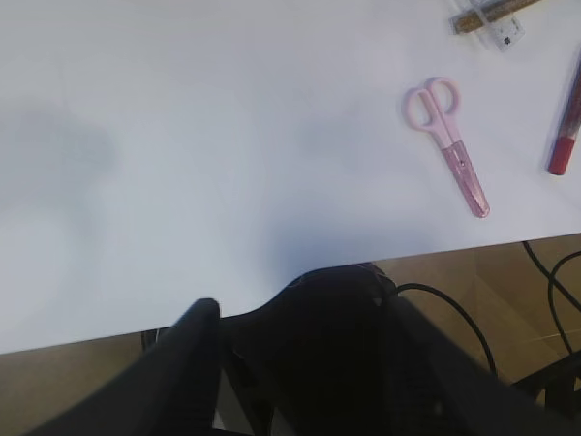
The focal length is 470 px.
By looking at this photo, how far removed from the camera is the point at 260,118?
1.140 ft

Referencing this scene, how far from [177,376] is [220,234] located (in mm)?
261

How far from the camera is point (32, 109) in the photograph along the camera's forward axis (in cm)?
30.4

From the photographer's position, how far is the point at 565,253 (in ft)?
4.68

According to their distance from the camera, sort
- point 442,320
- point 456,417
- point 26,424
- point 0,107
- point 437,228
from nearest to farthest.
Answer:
point 456,417 → point 0,107 → point 437,228 → point 26,424 → point 442,320

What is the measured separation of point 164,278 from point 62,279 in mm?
63

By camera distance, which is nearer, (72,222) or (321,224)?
(72,222)

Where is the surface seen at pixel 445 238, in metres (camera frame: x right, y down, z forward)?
(0.130, 0.017, 0.400)

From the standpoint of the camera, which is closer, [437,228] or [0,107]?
[0,107]

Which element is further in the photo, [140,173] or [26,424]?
[26,424]

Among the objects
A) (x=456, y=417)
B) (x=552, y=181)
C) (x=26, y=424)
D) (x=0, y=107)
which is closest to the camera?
(x=456, y=417)

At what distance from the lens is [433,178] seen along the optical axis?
39.3cm

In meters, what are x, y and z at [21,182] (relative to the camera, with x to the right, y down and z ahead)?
(-0.169, -0.022, 0.304)

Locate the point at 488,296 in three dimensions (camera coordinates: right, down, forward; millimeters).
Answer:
(573, 228, 1391)

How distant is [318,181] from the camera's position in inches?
14.29

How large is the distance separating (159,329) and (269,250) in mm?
98

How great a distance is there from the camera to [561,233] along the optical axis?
17.20 inches

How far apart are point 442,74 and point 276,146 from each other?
15.6 cm

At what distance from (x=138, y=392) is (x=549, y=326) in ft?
5.35

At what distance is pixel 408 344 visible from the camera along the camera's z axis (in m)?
0.10

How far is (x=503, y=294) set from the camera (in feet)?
4.61

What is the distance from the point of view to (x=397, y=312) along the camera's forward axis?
10.9 cm

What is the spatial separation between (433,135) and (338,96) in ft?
0.29
